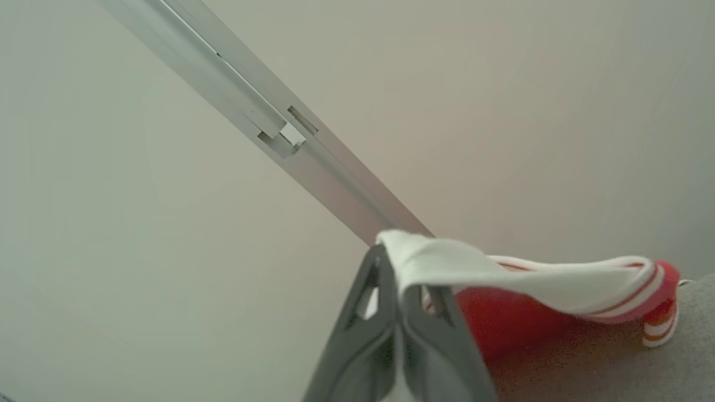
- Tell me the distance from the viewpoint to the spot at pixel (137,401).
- around 910 millimeters
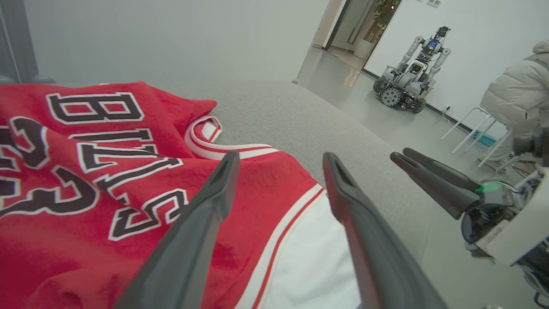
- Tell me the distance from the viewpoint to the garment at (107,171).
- around 141 millimeters
